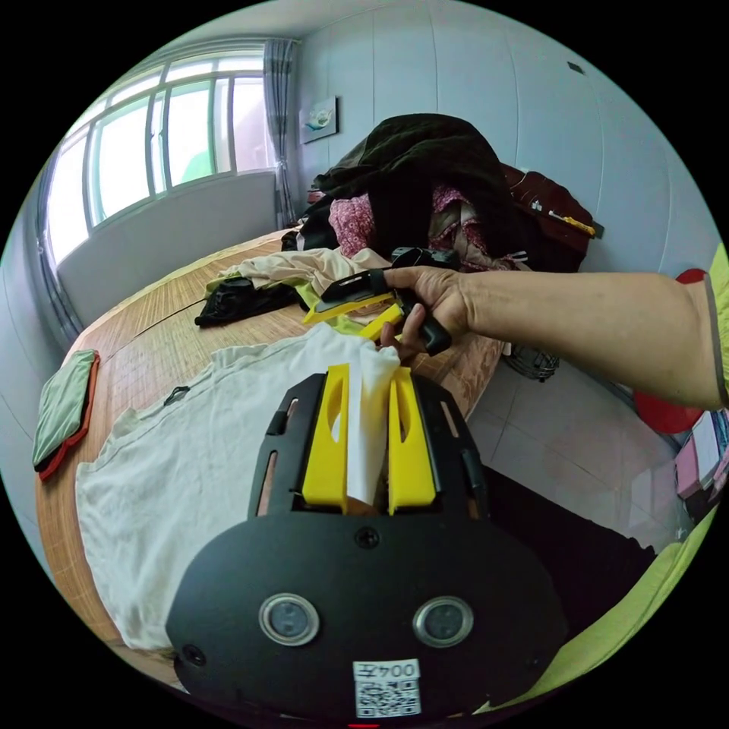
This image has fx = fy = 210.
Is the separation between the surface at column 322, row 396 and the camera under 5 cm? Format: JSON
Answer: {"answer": false}
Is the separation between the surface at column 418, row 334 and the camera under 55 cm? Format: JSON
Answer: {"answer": true}
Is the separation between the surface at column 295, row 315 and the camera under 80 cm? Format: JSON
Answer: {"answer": true}
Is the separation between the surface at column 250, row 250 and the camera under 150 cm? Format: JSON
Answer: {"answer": true}
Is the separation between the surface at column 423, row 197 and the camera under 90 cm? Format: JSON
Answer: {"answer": true}
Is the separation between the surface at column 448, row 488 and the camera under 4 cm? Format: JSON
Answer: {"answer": false}
